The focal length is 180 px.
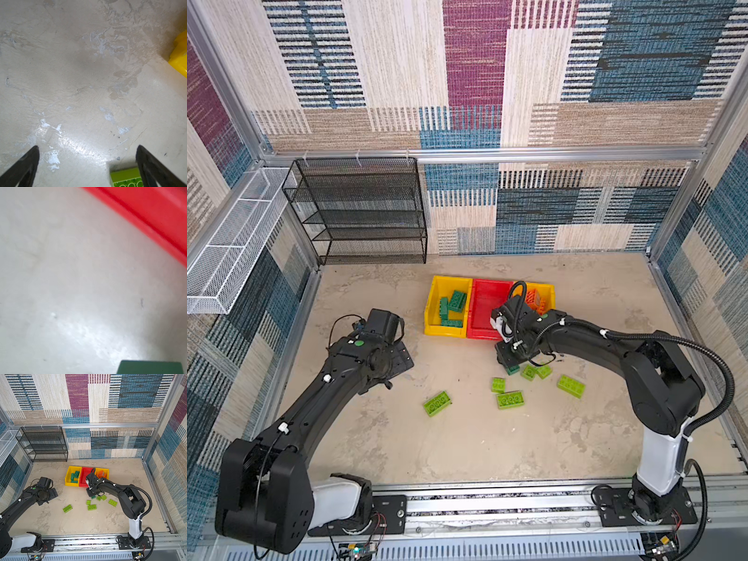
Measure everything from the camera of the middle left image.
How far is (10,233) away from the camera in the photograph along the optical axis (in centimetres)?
15.8

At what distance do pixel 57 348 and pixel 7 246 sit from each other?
80 mm

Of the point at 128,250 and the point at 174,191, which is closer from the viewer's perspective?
the point at 174,191

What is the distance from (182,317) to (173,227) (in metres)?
0.061

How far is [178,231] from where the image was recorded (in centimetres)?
7.1

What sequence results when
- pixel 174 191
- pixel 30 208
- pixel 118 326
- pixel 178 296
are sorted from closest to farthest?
pixel 174 191
pixel 178 296
pixel 118 326
pixel 30 208

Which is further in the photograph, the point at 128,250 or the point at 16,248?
the point at 16,248

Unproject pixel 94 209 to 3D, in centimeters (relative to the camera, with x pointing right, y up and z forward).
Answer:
(0.3, 4.4, 12.8)

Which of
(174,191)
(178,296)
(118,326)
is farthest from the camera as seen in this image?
(118,326)

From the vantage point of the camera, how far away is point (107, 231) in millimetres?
125

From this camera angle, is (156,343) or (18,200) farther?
(18,200)

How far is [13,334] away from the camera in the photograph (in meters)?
0.166

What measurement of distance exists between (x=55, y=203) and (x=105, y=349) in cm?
10.2

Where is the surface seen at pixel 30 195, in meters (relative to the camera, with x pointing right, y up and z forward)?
(-0.041, 0.055, 0.148)

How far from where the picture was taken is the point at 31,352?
0.160 metres

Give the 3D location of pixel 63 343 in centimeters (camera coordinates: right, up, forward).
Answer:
(-2.1, -4.5, 14.8)

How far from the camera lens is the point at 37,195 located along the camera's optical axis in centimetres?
14.6

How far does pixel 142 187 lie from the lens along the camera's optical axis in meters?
0.073

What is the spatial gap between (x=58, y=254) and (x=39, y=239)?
1.7 centimetres

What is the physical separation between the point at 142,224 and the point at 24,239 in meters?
0.099

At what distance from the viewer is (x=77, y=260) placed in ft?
0.448

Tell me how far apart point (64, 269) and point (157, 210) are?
0.277ft

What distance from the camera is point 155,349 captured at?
117 millimetres
